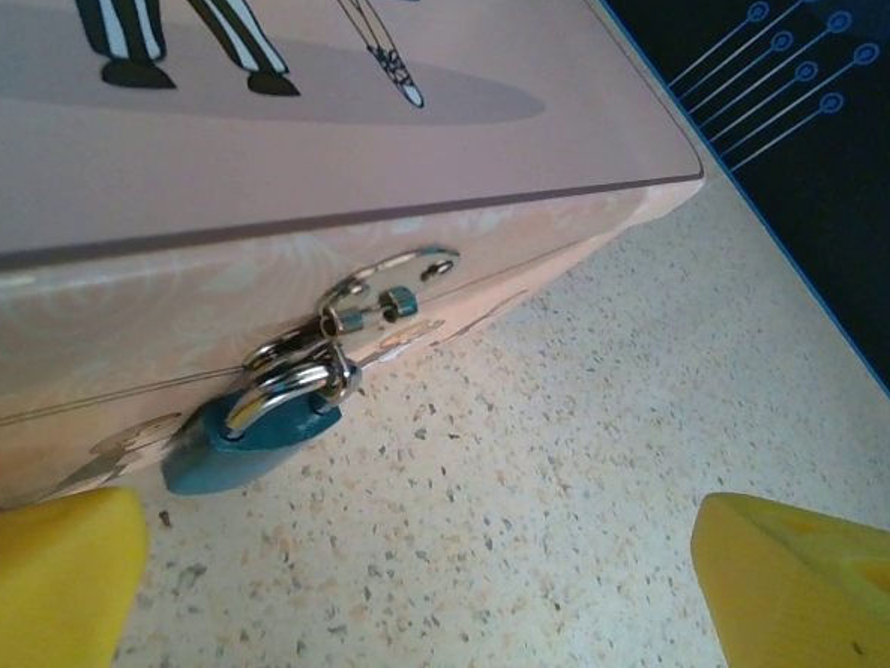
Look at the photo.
Question: Would the hand remain short of the tiny blue padlock following a 2.5 centimetres forward move along its axis? Write 1 for yes and 0 for no.
Answer: 0

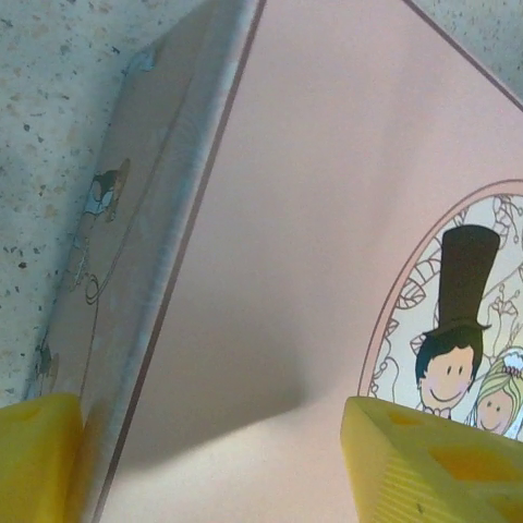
Question: Would the hand remain short of the cartoon couple following a 1.8 centimetres forward move along its axis? Write 1 for yes and 0 for no.
Answer: 1

